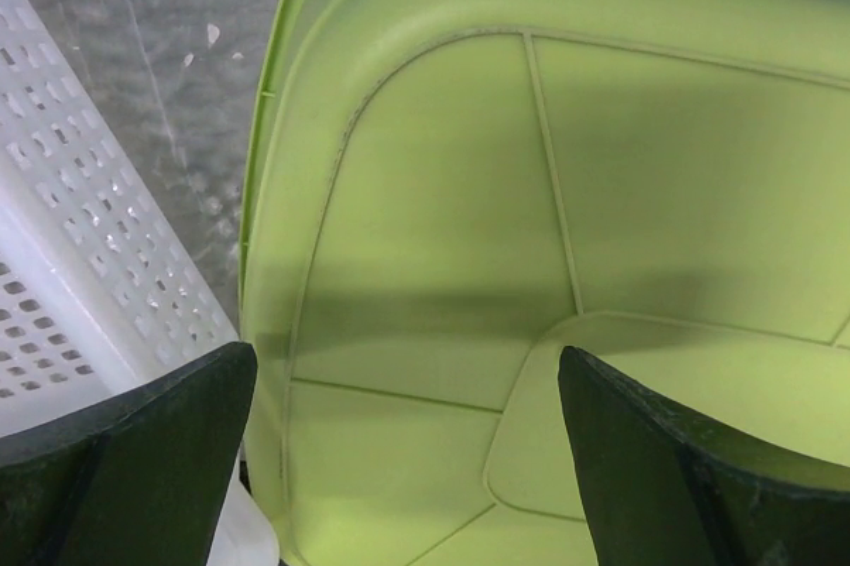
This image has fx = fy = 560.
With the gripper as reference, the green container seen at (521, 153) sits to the right.
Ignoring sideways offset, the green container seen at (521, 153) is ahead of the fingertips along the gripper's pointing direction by 2 cm.
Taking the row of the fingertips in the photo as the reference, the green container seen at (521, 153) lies above it.
